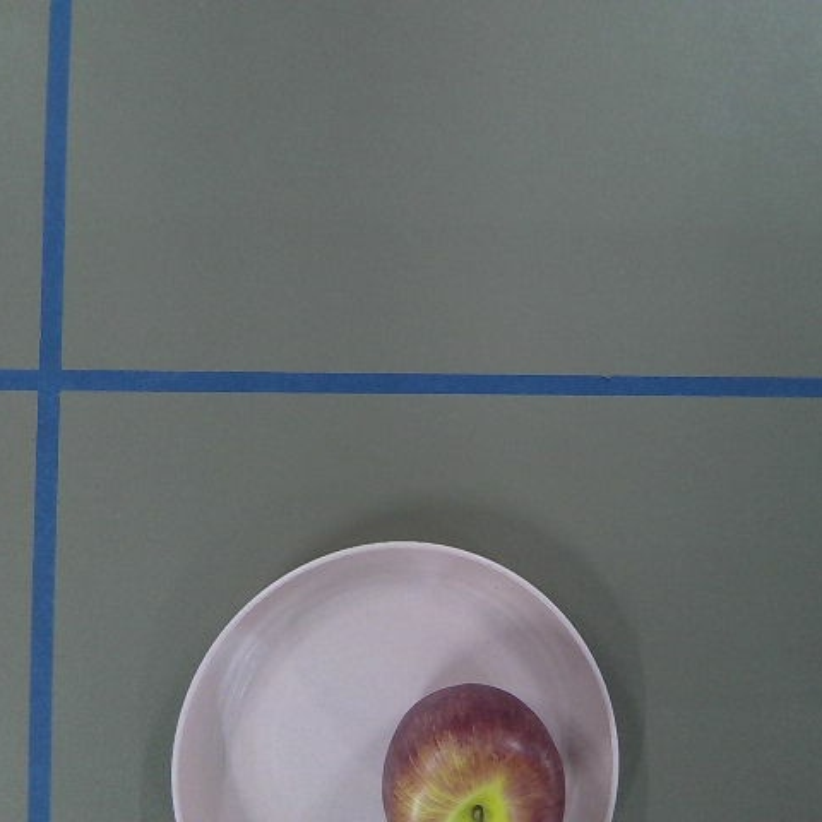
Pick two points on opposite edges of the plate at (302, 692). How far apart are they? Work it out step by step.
Real span ≈ 18.5 cm
Edge pixels: (192, 682), (603, 682)
Span in the image = 603 - 192 = 411 px
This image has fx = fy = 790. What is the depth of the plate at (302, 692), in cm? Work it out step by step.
Distance from the camera = focal length · real span / span in the image = 790 · 18.5 / 411 = 35.6 cm
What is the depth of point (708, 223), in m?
0.406
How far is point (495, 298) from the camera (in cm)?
39.6
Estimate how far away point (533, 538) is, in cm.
39.3
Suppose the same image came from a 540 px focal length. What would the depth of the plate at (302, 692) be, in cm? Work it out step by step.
Distance from the camera = focal length · real span / span in the image = 540 · 18.5 / 411 = 24.3 cm
